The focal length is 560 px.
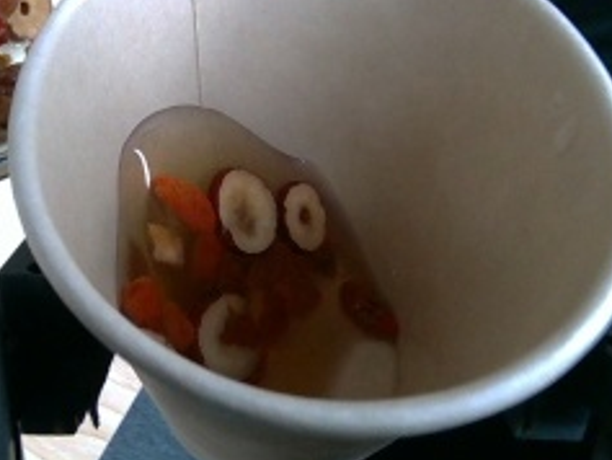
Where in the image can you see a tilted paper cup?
[336,187]

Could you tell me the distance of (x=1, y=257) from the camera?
0.740 ft

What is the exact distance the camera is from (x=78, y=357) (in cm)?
7.4

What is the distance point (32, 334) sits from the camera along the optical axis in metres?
0.072

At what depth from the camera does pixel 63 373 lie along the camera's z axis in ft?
0.244

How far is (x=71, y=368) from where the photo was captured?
75 mm
